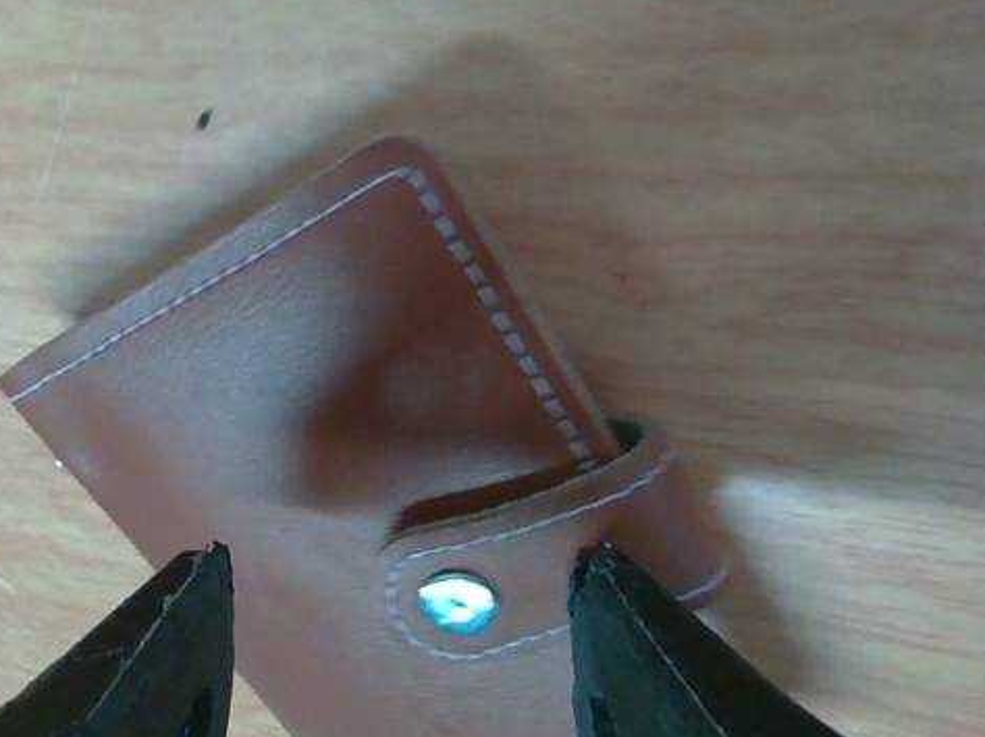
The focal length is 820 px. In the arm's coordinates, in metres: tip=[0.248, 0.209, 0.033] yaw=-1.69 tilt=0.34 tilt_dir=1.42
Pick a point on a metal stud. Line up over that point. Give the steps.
Metal stud: at (458, 601)
Where the gripper would land: (412, 568)
Error right in the image ≈ 0.007 m
Error up in the image ≈ -0.004 m
Image right, in the arm's axes = (cos(yaw), sin(yaw)) = (cos(-1.69), sin(-1.69)) = (-0.119, -0.993)
Image up, in the arm's axes = (-sin(yaw), cos(yaw)) = (0.993, -0.119)
Move = error right × image right + error up × image up = 0.007 × (-0.119, -0.993) + (-0.004) × (0.993, -0.119) = (-0.005, -0.006) m
Goal = tip + move = (0.248, 0.209) + (-0.005, -0.006) = (0.243, 0.203) m
Length of the move = √((-0.005)² + (-0.006)²) = 0.008 m
Lined up to begin with (within 0.02 m)? 0.008 < 0.02, so yes
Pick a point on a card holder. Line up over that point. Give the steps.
Card holder: at (339, 397)
Where the gripper would land: (412, 568)
Error right in the image ≈ -0.010 m
Error up in the image ≈ 0.020 m
Image right, in the arm's axes = (cos(yaw), sin(yaw)) = (cos(-1.69), sin(-1.69)) = (-0.119, -0.993)
Image up, in the arm's axes = (-sin(yaw), cos(yaw)) = (0.993, -0.119)
Move = error right × image right + error up × image up = -0.010 × (-0.119, -0.993) + 0.020 × (0.993, -0.119) = (0.021, 0.008) m
Goal = tip + move = (0.248, 0.209) + (0.021, 0.008) = (0.269, 0.217) m
Length of the move = √(0.021² + 0.008²) = 0.022 m
Lined up to begin with (within 0.02 m)? 0.022 ≥ 0.02, so no
